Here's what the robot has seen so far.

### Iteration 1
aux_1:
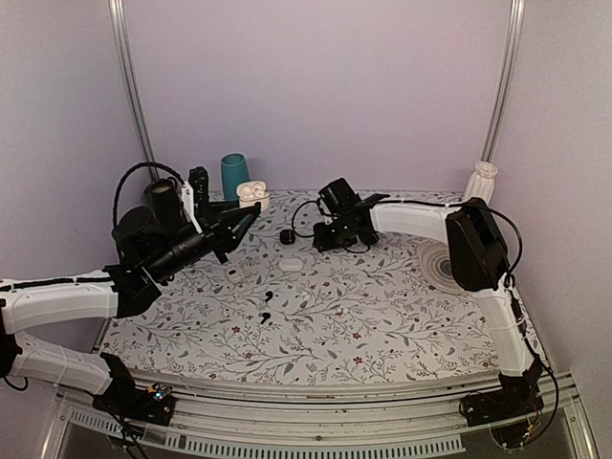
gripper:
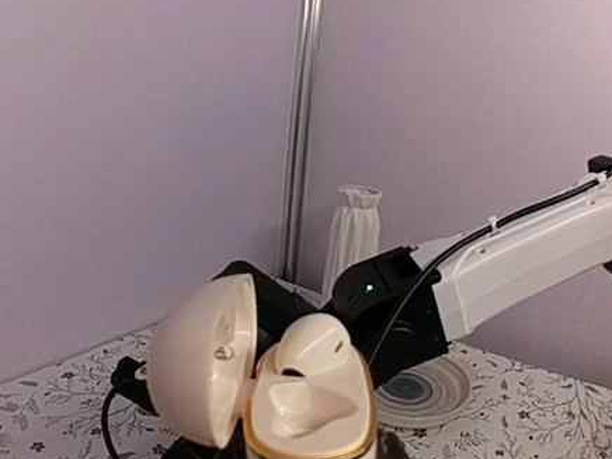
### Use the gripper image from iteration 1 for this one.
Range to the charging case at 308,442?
6.8 centimeters.


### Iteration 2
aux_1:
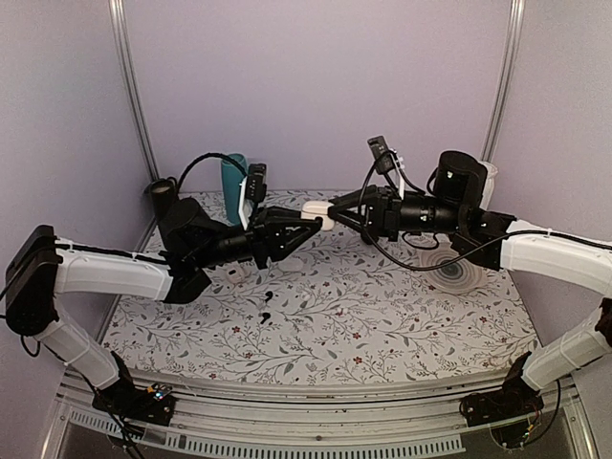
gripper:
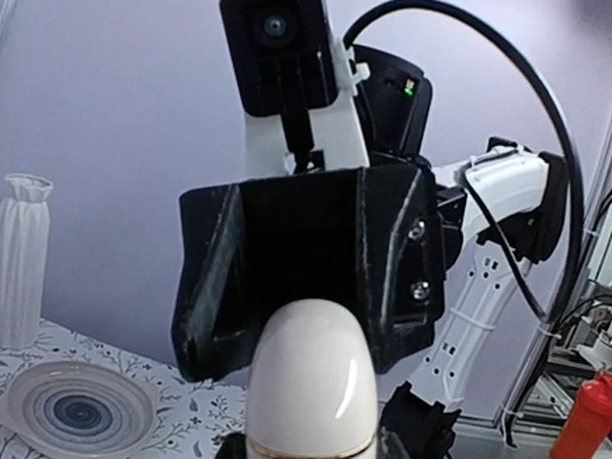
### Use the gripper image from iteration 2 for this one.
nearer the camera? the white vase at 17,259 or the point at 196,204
The point at 196,204.

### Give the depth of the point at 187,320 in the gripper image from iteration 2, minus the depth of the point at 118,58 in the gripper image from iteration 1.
-47.4 centimeters.

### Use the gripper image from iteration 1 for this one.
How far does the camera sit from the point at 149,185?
68.3 centimeters.

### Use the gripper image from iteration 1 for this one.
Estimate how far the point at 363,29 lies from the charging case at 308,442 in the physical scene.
86.3 centimeters.

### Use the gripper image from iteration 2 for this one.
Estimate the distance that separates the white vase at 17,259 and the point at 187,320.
56.5 centimeters.

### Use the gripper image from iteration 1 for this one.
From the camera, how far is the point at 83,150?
57.6 centimeters.

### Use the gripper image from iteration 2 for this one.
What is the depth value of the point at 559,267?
71.7 centimeters.

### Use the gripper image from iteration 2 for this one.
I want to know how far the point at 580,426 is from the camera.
65.0 centimeters.

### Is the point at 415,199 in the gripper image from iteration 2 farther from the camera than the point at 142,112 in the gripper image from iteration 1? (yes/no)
No.

